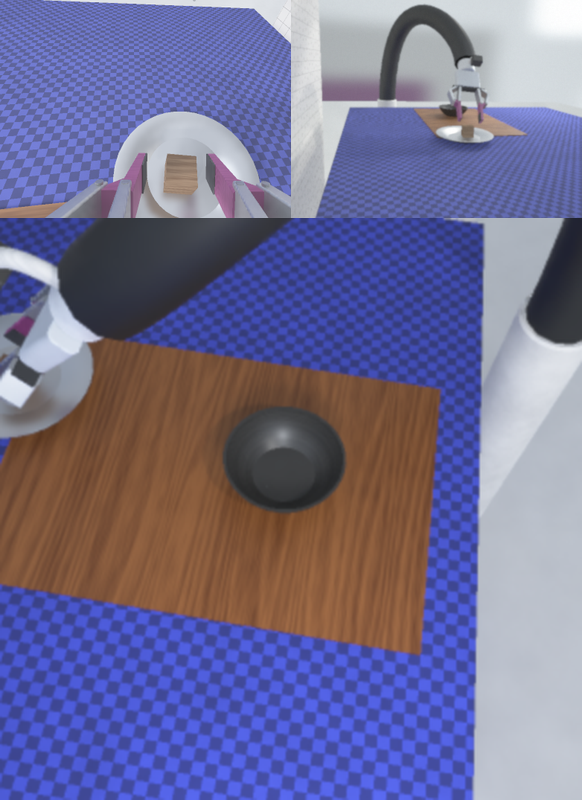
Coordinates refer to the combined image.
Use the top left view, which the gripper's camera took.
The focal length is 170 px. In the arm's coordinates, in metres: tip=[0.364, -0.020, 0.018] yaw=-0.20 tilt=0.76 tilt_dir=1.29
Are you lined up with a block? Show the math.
Block: pixel (180, 174)
Spot straight below the gripper: (174, 171)
Error right in the image ≈ 0.006 m
Error up in the image ≈ -0.003 m
Image right, in the arm's axes = (cos(yaw), sin(yaw)) = (cos(-0.20), sin(-0.20)) = (0.980, -0.199)
Image up, in the arm's axes = (-sin(yaw), cos(yaw)) = (0.199, 0.980)
Move = error right × image right + error up × image up = 0.006 × (0.980, -0.199) + (-0.003) × (0.199, 0.980) = (0.005, -0.004) m
New position = tip + move = (0.364, -0.020) + (0.005, -0.004) = (0.369, -0.024) m
Length of the move = √(0.005² + (-0.004)²) = 0.006 m
Lined up (within 0.02 m)? 0.006 < 0.02, so yes
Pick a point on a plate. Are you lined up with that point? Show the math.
Plate: pixel (177, 209)
Spot straight below the gripper: (174, 171)
Error right in the image ≈ 0.006 m
Error up in the image ≈ -0.028 m
Image right, in the arm's axes = (cos(yaw), sin(yaw)) = (cos(-0.20), sin(-0.20)) = (0.980, -0.199)
Image up, in the arm's axes = (-sin(yaw), cos(yaw)) = (0.199, 0.980)
Move = error right × image right + error up × image up = 0.006 × (0.980, -0.199) + (-0.028) × (0.199, 0.980) = (0.000, -0.029) m
New position = tip + move = (0.364, -0.020) + (0.000, -0.029) = (0.364, -0.049) m
Length of the move = √(0.000² + (-0.029)²) = 0.029 m
Lined up (within 0.02 m)? 0.029 ≥ 0.02, so no
